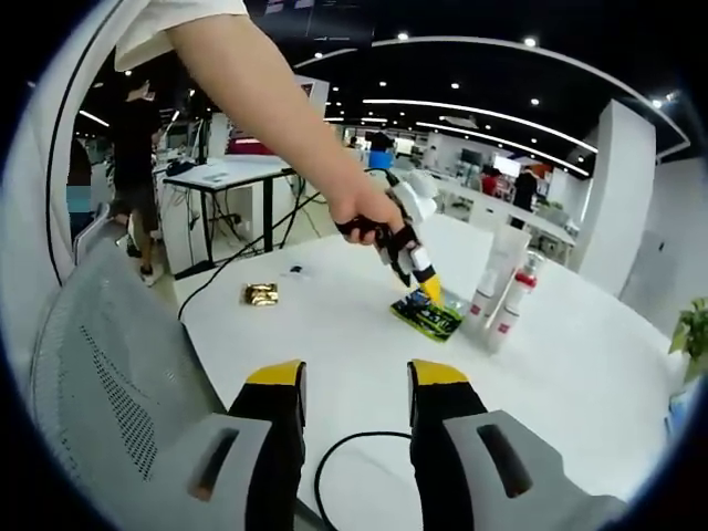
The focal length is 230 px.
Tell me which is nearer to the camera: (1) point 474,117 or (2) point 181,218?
(2) point 181,218

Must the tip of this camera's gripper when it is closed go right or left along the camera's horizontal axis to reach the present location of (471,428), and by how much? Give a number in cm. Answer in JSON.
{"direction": "right", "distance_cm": 2.5}

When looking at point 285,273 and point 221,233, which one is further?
point 221,233

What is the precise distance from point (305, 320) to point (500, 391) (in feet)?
1.004

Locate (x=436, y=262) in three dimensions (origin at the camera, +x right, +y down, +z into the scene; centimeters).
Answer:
(20.9, 0.4, 58.6)

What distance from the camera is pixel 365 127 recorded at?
16.512 feet

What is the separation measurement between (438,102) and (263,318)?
5.637m

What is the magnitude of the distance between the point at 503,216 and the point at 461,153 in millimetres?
3622

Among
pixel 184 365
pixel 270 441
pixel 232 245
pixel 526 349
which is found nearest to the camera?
pixel 270 441

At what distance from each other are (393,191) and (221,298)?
1.058 ft

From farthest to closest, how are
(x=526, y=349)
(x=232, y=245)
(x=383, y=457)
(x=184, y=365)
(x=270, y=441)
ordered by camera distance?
(x=232, y=245)
(x=526, y=349)
(x=184, y=365)
(x=383, y=457)
(x=270, y=441)

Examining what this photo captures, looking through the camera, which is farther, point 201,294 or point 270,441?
point 201,294

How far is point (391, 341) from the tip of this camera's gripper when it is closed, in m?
0.208

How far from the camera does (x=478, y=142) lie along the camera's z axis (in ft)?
15.121

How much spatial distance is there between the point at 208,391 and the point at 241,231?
209.8cm

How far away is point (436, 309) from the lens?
399 mm

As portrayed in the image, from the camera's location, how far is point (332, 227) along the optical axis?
2930mm

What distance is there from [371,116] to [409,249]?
581.5 cm

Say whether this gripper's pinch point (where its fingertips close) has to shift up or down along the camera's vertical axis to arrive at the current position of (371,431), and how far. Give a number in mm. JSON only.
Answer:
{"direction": "down", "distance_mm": 121}

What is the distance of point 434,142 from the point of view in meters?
4.891

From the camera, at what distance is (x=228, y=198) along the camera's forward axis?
196.4 cm

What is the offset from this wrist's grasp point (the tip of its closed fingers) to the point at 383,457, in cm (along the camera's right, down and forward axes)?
(1.5, 13.7, 4.0)

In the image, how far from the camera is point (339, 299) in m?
0.398

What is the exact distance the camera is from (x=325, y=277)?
454 mm

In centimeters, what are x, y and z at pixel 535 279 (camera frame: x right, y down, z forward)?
(26.7, 2.7, 27.2)

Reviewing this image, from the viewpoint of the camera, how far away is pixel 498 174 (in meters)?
4.012

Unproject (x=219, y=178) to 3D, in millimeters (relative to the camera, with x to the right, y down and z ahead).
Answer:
(-293, -177, 418)
